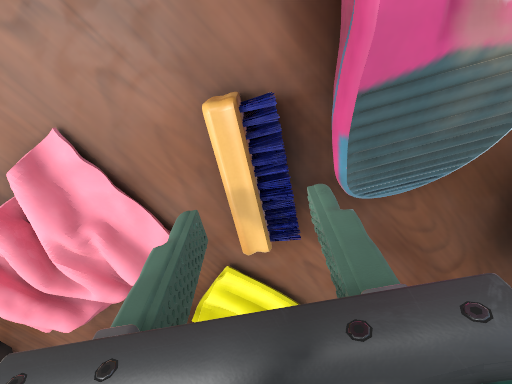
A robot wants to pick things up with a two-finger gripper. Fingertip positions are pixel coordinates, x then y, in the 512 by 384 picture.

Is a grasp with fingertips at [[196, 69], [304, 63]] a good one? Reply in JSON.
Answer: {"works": false, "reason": "slips"}

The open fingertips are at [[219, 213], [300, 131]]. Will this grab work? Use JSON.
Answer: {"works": true}

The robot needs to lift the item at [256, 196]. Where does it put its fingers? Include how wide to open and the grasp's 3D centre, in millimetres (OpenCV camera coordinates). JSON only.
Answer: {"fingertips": [[213, 176], [300, 158]], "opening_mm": 66, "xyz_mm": [0, -18, 218]}

